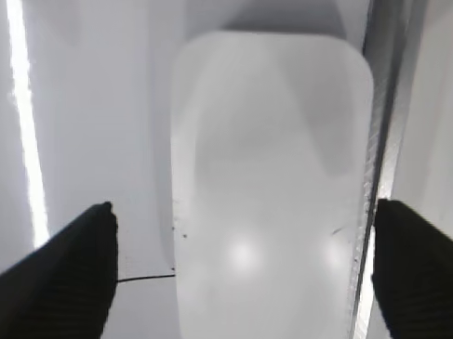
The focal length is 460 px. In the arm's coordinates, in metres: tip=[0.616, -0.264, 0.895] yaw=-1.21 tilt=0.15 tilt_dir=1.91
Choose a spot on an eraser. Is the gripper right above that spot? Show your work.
Eraser: pixel (268, 199)
Spot straight below the gripper: (257, 161)
Offset right in the picture ~ 0.003 m
Offset up in the picture ~ -0.014 m
Picture right, in the arm's axes = (cos(yaw), sin(yaw)) = (cos(-1.21), sin(-1.21)) = (0.353, -0.936)
Picture up, in the arm's axes = (-sin(yaw), cos(yaw)) = (0.936, 0.353)
Move = offset right * picture right + offset up * picture up = 0.003 * (0.353, -0.936) + (-0.014) * (0.936, 0.353) = (-0.012, -0.008) m
Target = tip + move = (0.616, -0.264) + (-0.012, -0.008) = (0.604, -0.272) m
Distance to move = sqrt((-0.012)**2 + (-0.008)**2) = 0.014 m
Lined up (within 0.02 m)? 0.014 < 0.02, so yes
